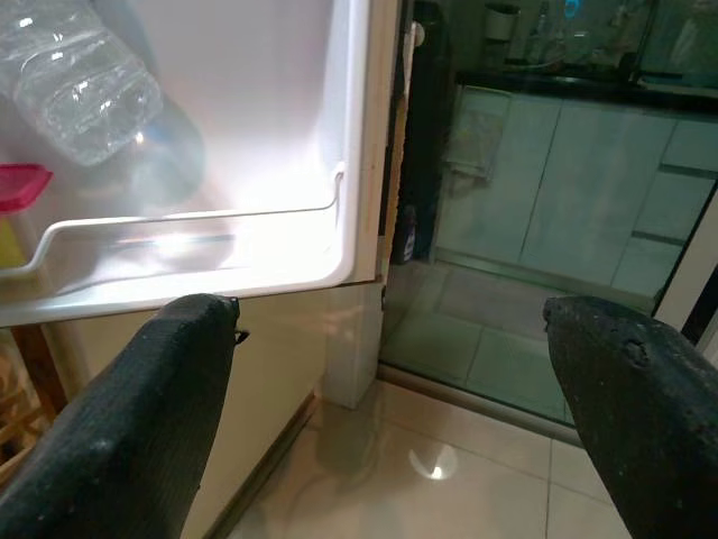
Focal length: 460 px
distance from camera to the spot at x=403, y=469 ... 944 mm
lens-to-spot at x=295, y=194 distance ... 330 mm
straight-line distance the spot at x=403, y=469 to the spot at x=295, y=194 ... 788 mm
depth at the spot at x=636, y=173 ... 878 mm
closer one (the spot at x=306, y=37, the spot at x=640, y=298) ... the spot at x=306, y=37
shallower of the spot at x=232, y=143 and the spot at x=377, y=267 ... the spot at x=232, y=143
